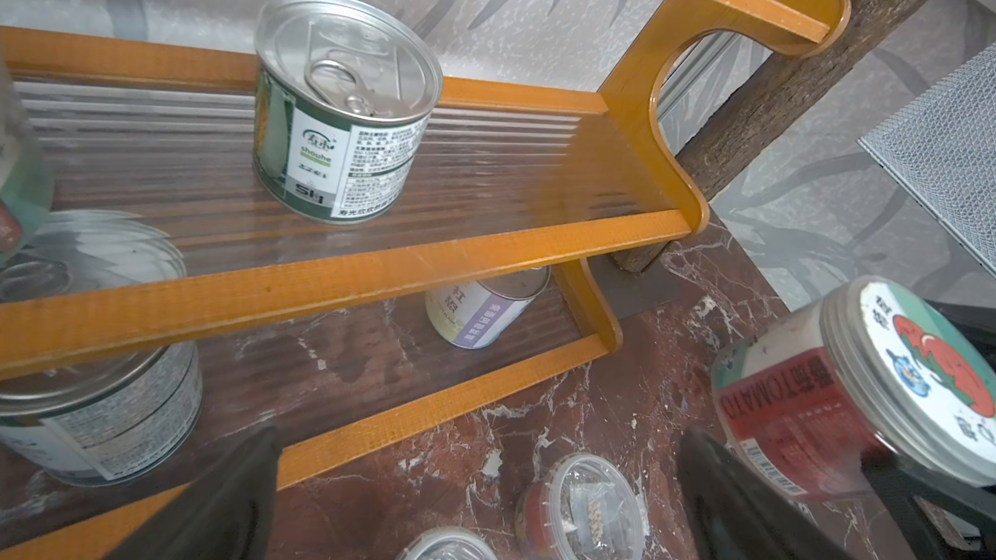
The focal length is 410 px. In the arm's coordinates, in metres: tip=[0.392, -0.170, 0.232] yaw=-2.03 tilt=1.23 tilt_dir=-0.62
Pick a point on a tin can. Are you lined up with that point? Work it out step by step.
Tin can: at (342, 107)
Going straight down, the gripper lands at: (328, 548)
Gap right in the image: about -0.051 m (measured in the arm's xy plane; from this camera angle, the point appears right of the landing spot)
Gap up in the image: about 0.104 m
Image right, in the arm's axes = (cos(yaw), sin(yaw)) = (cos(-2.03), sin(-2.03)) = (-0.443, -0.896)
Image up, in the arm's axes = (-sin(yaw), cos(yaw)) = (0.896, -0.443)
Move = gap right * image right + gap up * image up = -0.051 * (-0.443, -0.896) + 0.104 * (0.896, -0.443) = (0.116, 0.000) m
Goal = tip + move = (0.392, -0.170) + (0.116, 0.000) = (0.508, -0.170) m
Length of the move = sqrt(0.116^2 + 0.000^2) = 0.116 m
Lined up (within 0.02 m)? 0.116 >= 0.02, so no
